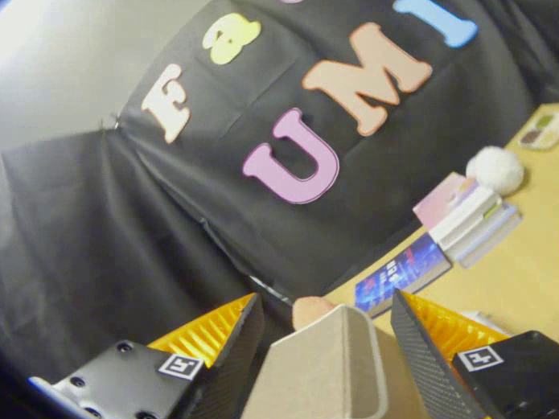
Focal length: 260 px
* **the surface at 540,203 depth estimate:** 13.4 inches.
* **the surface at 240,256 vs the surface at 408,14 farther:** The surface at 240,256.
* **the surface at 357,195 depth (from camera):** 34.0 inches.
* **est. distance the surface at 540,203 to the surface at 357,195:** 23.1 inches.
* **the surface at 375,211 distance to camera:** 33.9 inches.
* **Euclidean the surface at 375,211–the surface at 240,256:** 22.3 inches.
